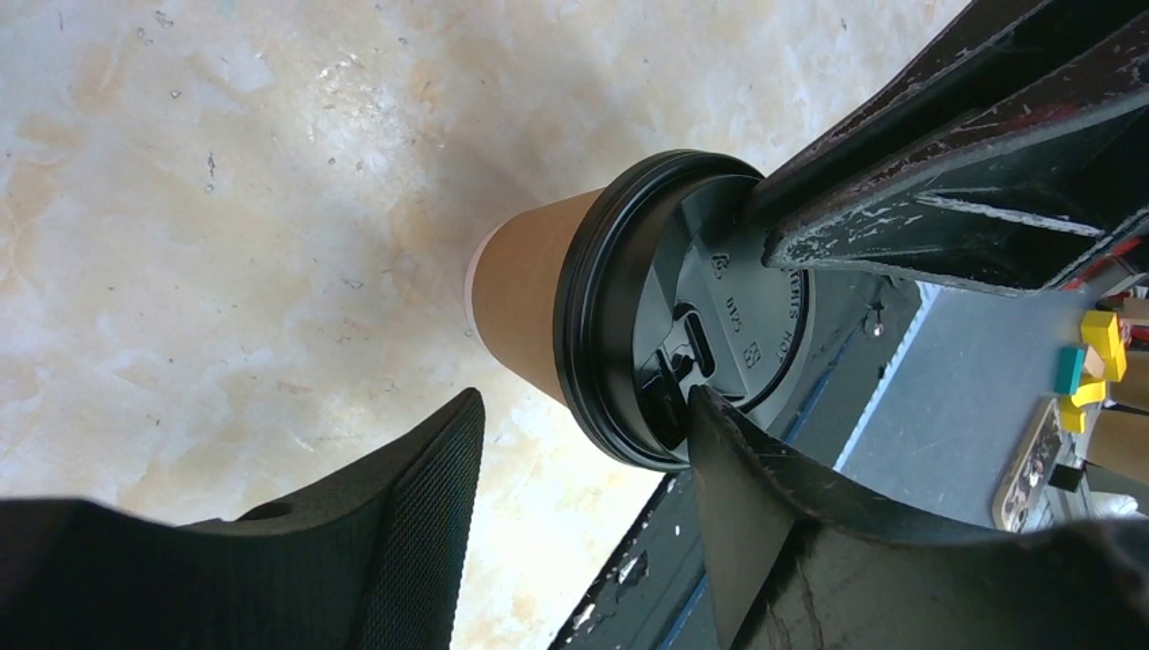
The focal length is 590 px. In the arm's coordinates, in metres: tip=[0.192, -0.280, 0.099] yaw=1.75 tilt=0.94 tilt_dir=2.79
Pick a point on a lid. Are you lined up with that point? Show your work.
Lid: pixel (679, 312)
Going straight down, the gripper lands at: (584, 401)
Gap right in the image ≈ 0.016 m
Gap up in the image ≈ 0.023 m
Image right, in the arm's axes = (cos(yaw), sin(yaw)) = (cos(1.75), sin(1.75)) = (-0.178, 0.984)
Image up, in the arm's axes = (-sin(yaw), cos(yaw)) = (-0.984, -0.178)
Move = gap right · image right + gap up · image up = 0.016 · (-0.178, 0.984) + 0.023 · (-0.984, -0.178) = (-0.025, 0.012) m
Goal = tip + move = (0.192, -0.280) + (-0.025, 0.012) = (0.167, -0.268) m
Distance to move = √((-0.025)² + 0.012²) = 0.028 m
Lined up (within 0.02 m)? 0.028 ≥ 0.02, so no
